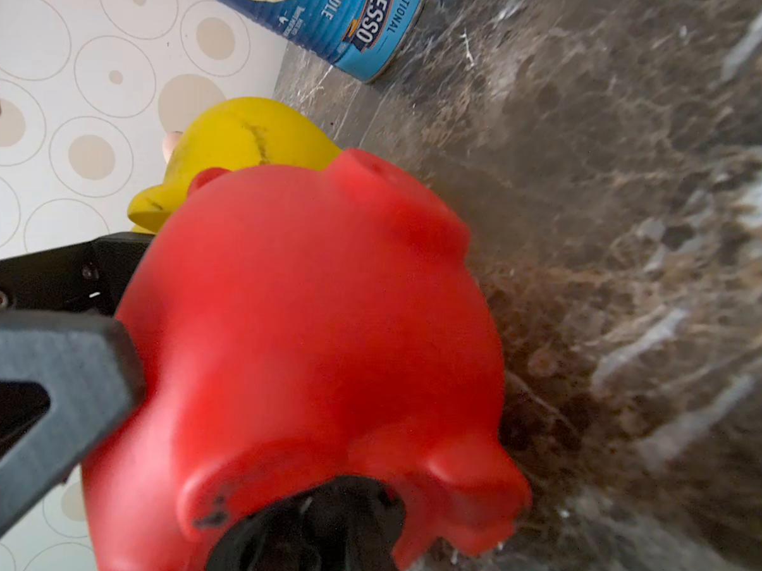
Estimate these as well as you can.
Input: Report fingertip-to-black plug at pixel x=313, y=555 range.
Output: 7 millimeters
